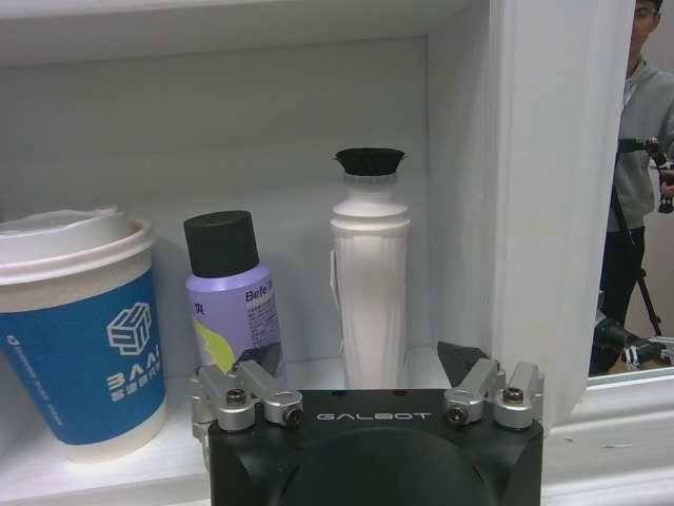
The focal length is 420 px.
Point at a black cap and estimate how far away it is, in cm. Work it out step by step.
Location: (221, 237)
Edges: (189, 250), (254, 237)
Apparent size = √((254 − 189)² + (250 − 237)²) = 66 px
True size ≈ 3.3 cm
Depth = focal length × true size ÷ apparent size = 420 × 3.3 ÷ 66 = 21.0 cm
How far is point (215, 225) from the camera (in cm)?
20.2
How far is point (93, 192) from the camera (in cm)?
25.3
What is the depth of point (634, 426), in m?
0.201
